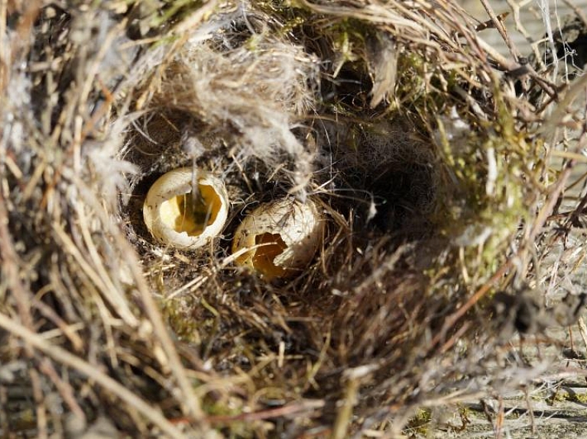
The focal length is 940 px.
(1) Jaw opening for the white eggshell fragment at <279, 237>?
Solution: 0.012 m
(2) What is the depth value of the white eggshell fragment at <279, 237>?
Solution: 0.148 m
